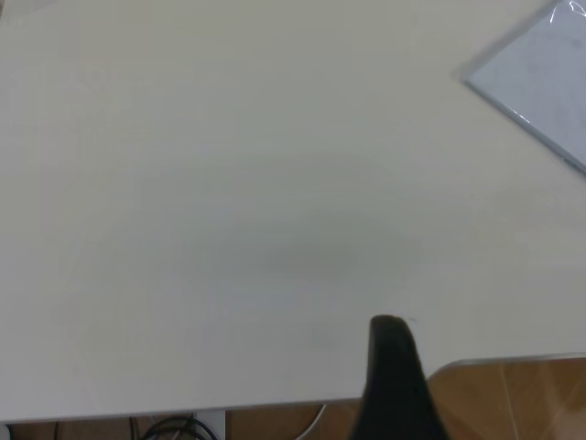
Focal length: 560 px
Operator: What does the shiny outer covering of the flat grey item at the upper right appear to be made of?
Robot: Clear plastic
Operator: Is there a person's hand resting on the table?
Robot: No
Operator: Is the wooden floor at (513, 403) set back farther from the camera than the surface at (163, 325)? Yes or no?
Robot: yes
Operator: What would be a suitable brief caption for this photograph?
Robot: A mostly bare white tabletop
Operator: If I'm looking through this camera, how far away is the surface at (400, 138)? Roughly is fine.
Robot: Estimated at 541 mm.
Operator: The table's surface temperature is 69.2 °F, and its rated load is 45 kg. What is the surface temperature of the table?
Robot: The surface temperature of the table is 69.2 °F.
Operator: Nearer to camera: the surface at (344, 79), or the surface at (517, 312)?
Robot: The surface at (517, 312) is in front.
